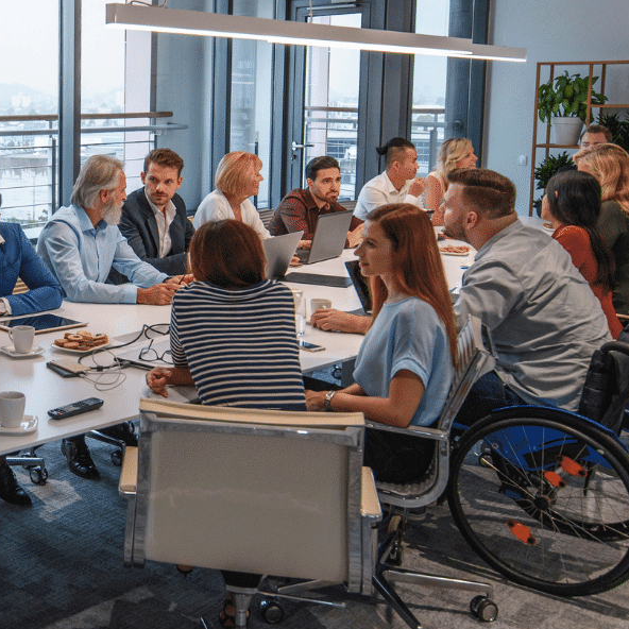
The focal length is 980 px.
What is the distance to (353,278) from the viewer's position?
426 centimetres

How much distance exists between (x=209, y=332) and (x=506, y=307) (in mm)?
1201

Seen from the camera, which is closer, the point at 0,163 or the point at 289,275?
the point at 289,275

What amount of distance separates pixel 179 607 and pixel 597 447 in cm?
134

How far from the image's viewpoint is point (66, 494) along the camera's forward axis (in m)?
3.85

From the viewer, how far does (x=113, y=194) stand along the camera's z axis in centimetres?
420

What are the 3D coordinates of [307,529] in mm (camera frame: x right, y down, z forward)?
(-16, 451, 2078)

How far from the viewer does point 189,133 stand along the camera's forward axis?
7745 millimetres

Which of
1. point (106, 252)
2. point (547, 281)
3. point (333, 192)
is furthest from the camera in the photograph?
point (333, 192)

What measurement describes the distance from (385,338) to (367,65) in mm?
5755

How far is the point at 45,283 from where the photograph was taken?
3.93 meters

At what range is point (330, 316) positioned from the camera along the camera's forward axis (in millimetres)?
3630

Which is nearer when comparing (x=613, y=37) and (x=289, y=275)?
(x=289, y=275)

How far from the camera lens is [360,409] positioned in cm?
269

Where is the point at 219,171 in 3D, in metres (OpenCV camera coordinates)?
(-0.48, -0.73, 4.93)

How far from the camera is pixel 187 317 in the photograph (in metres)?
2.53

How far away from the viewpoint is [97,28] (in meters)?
6.85

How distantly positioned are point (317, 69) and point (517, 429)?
5.82 meters

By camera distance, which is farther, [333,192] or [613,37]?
[613,37]

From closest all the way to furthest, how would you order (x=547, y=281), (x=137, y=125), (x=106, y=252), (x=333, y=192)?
(x=547, y=281)
(x=106, y=252)
(x=333, y=192)
(x=137, y=125)

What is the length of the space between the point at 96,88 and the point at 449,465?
16.1 ft

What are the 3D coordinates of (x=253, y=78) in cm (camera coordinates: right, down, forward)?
(-52, -199, 815)

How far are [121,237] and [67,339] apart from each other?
1.29 metres
